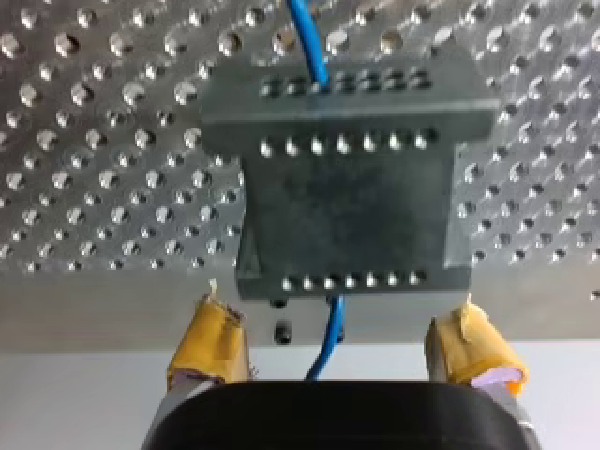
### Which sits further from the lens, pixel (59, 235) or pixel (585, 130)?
Pixel (59, 235)

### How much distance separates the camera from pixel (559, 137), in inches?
9.4 inches

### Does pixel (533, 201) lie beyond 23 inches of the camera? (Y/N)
N

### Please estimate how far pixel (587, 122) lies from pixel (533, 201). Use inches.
1.7 inches

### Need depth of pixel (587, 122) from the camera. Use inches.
9.2 inches

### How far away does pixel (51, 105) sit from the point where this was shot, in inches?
9.2 inches

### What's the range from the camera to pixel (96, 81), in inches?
8.9 inches

